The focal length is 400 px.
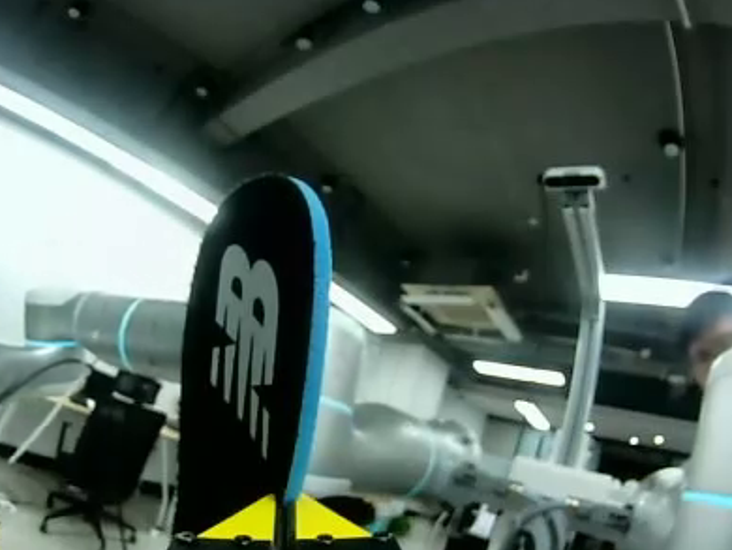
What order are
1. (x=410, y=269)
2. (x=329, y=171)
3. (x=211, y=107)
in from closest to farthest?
(x=211, y=107), (x=329, y=171), (x=410, y=269)

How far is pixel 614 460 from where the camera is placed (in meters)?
4.672

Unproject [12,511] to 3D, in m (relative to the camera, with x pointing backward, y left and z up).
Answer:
(-1.253, 1.972, -1.272)

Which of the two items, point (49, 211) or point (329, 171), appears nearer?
point (49, 211)

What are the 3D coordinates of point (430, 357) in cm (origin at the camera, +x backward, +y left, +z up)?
(-513.5, -87.4, -106.3)

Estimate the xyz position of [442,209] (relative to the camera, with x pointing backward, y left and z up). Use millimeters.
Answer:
(-3427, -675, 586)

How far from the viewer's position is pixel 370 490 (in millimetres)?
409

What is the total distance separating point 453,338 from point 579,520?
13.890 ft

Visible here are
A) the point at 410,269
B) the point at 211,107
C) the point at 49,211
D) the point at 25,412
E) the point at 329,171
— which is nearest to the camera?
the point at 25,412

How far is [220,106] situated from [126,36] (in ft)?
3.390

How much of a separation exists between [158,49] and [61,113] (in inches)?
35.76

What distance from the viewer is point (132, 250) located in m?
2.776

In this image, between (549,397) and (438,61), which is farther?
(549,397)

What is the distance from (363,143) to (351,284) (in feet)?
4.689

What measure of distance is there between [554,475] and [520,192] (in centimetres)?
269.4

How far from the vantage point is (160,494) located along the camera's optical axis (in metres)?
2.650

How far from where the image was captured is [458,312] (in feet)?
12.575

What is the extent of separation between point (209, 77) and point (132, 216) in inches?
50.89

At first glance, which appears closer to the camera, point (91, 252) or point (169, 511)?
point (169, 511)

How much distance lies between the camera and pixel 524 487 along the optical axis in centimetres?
48.9

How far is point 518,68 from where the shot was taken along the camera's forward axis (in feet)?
6.446

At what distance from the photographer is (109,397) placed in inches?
65.69

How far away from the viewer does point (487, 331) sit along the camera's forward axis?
415.3 centimetres
